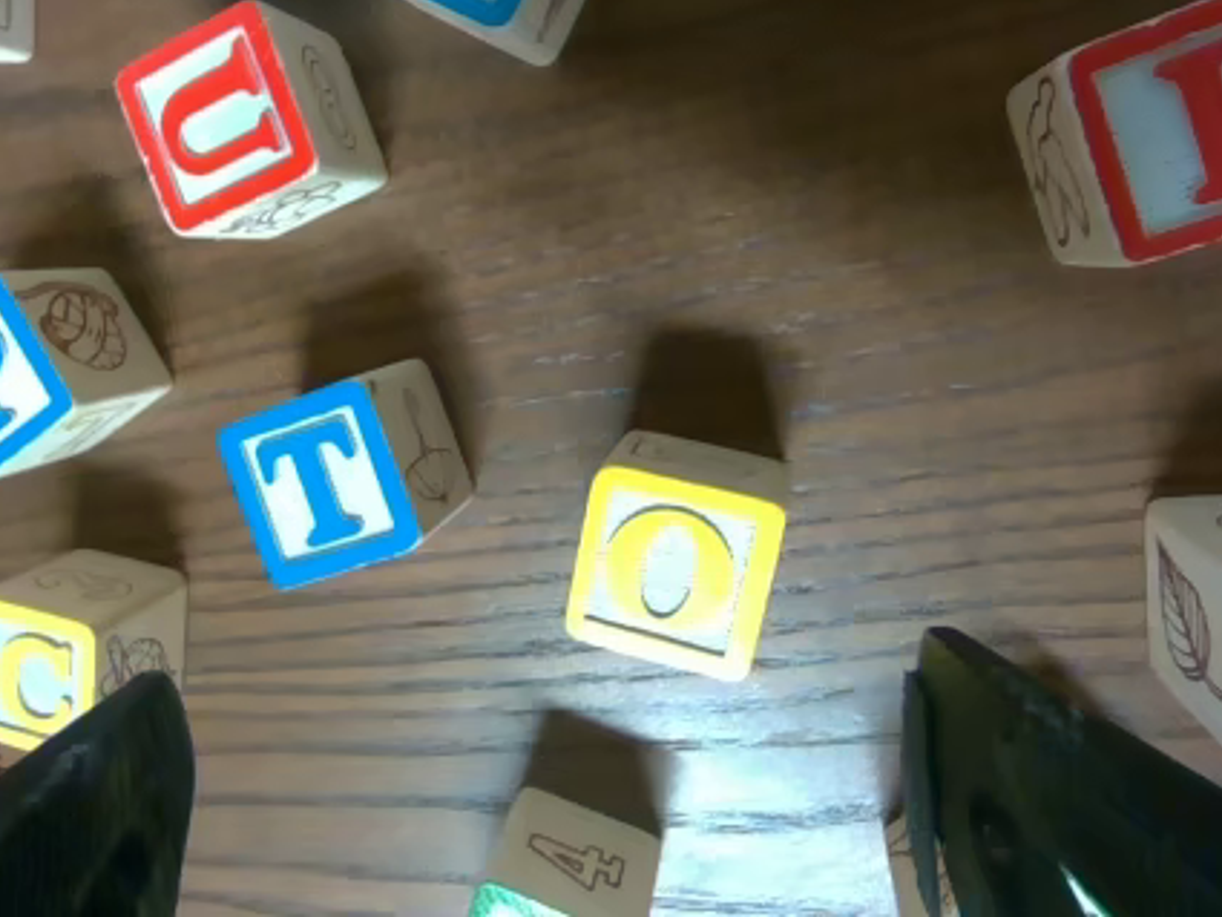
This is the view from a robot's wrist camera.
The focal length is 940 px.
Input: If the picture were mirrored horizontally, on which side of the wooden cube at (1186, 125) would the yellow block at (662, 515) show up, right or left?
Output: Right.
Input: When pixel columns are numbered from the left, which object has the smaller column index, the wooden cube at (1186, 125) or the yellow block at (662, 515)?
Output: The yellow block.
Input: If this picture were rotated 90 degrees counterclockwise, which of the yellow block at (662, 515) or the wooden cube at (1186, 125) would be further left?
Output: The wooden cube.
